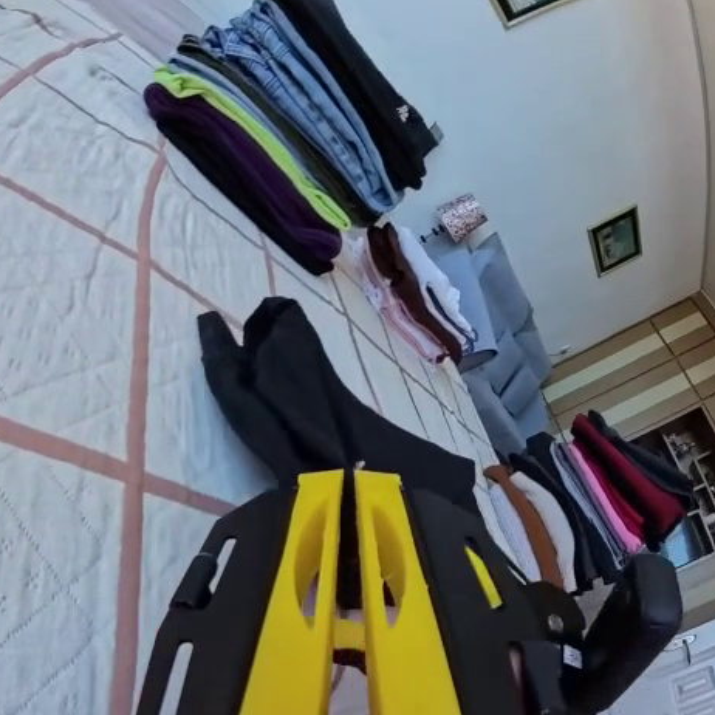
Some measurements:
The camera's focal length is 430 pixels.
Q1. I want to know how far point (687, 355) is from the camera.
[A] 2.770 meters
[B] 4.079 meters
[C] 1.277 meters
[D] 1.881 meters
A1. [B] 4.079 meters

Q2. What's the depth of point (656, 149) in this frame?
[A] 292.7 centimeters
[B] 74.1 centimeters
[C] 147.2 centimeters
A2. [A] 292.7 centimeters

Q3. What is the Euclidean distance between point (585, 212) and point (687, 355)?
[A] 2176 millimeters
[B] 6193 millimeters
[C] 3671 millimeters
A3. [A] 2176 millimeters

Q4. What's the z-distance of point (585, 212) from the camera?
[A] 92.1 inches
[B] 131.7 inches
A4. [B] 131.7 inches

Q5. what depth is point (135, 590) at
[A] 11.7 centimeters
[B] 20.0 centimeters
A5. [B] 20.0 centimeters

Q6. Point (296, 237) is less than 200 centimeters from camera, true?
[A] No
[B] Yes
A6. [B] Yes

